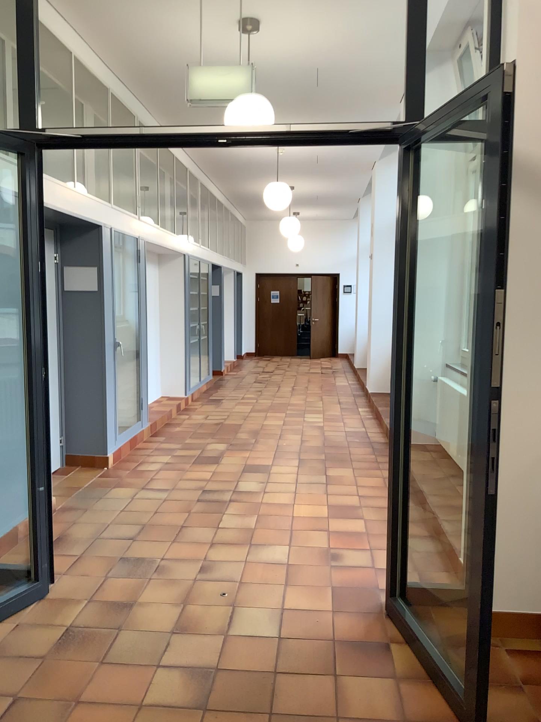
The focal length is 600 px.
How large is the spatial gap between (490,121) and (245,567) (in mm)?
2603

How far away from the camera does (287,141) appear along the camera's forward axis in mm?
2979

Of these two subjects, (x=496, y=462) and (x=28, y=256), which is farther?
(x=28, y=256)

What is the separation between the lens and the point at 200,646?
266 centimetres

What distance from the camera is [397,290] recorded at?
2818 millimetres

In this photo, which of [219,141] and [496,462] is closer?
[496,462]

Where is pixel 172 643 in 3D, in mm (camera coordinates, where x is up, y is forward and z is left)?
(-1293, 2680, 435)

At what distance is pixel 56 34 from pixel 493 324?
3879 millimetres

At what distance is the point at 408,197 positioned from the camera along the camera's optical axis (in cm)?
281

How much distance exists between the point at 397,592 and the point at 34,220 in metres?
2.58

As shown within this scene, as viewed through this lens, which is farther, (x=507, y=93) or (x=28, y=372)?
(x=28, y=372)

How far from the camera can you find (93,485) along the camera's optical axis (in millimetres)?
4824

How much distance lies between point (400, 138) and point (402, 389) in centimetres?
113

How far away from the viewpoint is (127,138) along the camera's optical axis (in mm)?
2930

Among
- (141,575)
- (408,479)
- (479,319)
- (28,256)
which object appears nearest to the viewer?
(479,319)

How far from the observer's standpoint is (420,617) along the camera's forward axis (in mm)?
2789

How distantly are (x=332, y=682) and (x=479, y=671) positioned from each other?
0.62 metres

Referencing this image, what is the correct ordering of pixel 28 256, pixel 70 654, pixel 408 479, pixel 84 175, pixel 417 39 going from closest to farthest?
pixel 70 654 → pixel 417 39 → pixel 28 256 → pixel 408 479 → pixel 84 175

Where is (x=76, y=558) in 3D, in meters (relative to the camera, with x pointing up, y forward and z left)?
(-1.20, 3.50, 1.13)

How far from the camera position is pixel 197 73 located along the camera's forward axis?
3104 millimetres

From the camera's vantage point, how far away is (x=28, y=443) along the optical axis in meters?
3.66

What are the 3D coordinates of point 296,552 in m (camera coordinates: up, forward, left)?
(-1.20, 3.62, -0.16)

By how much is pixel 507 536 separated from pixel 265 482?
2.49m
